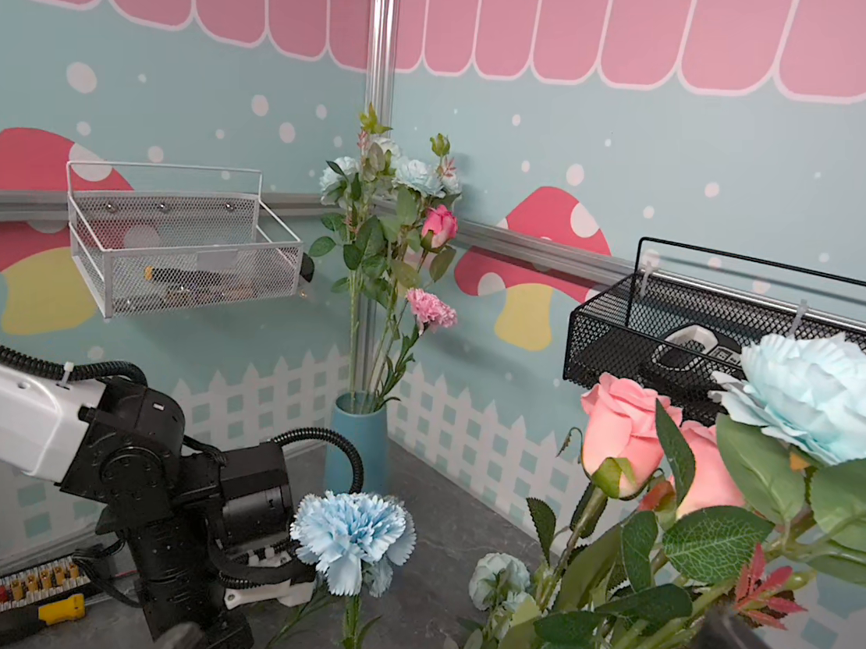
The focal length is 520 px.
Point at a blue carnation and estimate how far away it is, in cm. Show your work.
Position in the image: (349, 539)
Edges: (294, 540), (414, 548)
Span in the image = √((414 − 294)² + (548 − 540)²) = 120 px
Real span ≈ 7.0 cm
Depth = focal length × real span ÷ span in the image = 520 × 7.0 ÷ 120 = 30.3 cm
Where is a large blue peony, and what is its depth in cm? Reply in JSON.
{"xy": [832, 401], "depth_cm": 17.6}
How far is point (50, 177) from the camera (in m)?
0.632
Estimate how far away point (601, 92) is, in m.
0.690
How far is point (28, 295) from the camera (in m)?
0.655
